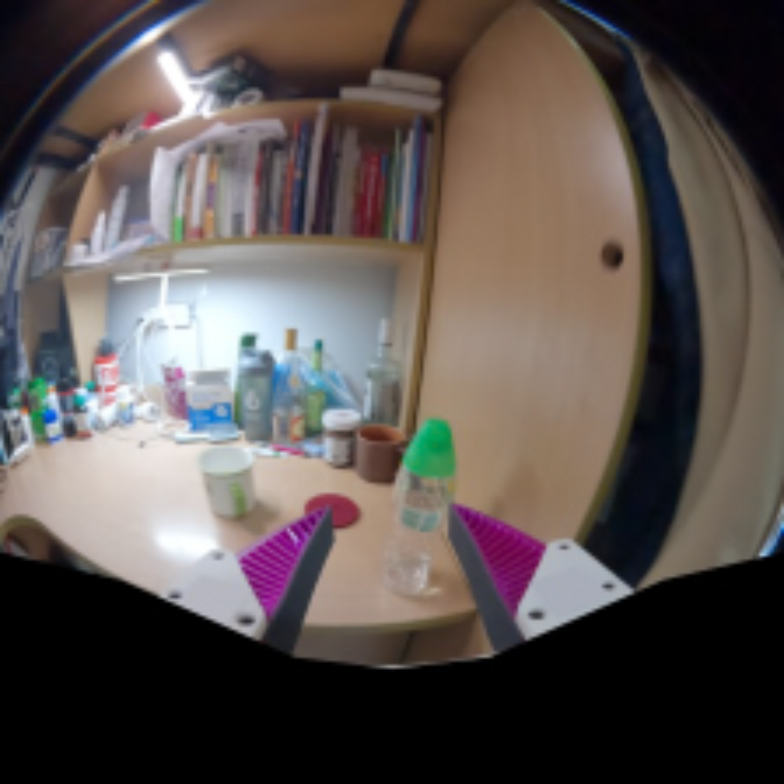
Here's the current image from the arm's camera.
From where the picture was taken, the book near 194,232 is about 476 mm away.
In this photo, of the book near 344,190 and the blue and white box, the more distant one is the blue and white box.
